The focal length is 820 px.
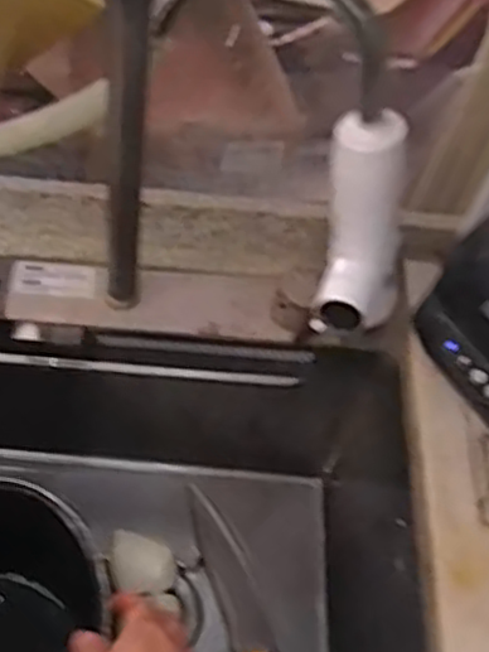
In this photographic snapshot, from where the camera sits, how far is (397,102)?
5.128ft

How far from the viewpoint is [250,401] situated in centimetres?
82.4

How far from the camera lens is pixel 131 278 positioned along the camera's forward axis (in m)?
0.72

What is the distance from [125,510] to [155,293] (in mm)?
255

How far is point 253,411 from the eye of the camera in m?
0.83

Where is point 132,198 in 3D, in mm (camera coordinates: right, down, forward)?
(-90, -99, 656)

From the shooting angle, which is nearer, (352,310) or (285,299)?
(352,310)

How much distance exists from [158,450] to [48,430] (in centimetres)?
12.3

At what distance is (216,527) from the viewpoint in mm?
865

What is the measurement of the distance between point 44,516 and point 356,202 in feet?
1.40

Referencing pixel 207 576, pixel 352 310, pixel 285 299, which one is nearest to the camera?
pixel 352 310

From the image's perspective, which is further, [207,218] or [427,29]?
[427,29]

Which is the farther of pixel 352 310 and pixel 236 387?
pixel 236 387

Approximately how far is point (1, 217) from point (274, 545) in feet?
1.44

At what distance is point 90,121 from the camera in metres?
0.61

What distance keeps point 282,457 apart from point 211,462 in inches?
3.06

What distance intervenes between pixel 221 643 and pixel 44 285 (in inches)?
15.37

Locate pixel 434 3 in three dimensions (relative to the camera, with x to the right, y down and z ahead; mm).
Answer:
(345, -605, 1733)

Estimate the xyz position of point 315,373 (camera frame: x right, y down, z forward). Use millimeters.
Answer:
(63, 47, 791)

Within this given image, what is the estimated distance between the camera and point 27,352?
0.75 metres

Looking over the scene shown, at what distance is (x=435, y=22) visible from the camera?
173.2cm

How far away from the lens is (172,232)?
2.592 ft

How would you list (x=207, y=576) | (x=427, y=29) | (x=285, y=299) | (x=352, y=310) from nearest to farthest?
1. (x=352, y=310)
2. (x=285, y=299)
3. (x=207, y=576)
4. (x=427, y=29)
